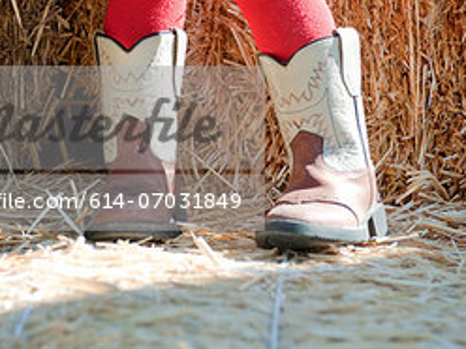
Input: Along the viewing direction, how far away is the white cowboy boot at [322, 147]? (in meters)
Output: About 1.21 m
Input: Along the viewing direction, how far away is the boot sole at [320, 233]? (in meters)
Output: About 1.14 m
Input: Along the viewing direction, how far away is the spot at [222, 70]? (in meters)
Output: About 1.45 m
Input: Along the viewing direction, how far away is the spot at [348, 119]? (in meters)
Output: About 1.22 m
Input: Along the viewing direction, how far away is the spot at [151, 201]? (in meters)
Output: About 1.22 m
Input: Along the viewing direction, how far away is the spot at [252, 310]? (in meters)
Output: About 1.01 m
